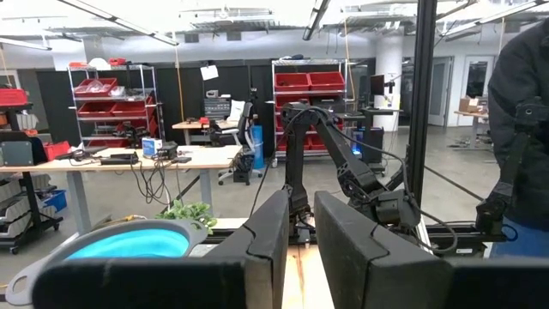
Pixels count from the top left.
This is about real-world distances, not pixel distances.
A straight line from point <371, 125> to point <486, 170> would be 1.88 metres long.
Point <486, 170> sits 4.10 metres from the camera.
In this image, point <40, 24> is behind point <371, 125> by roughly 0.78 metres.
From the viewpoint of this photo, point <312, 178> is 4.19 metres away.
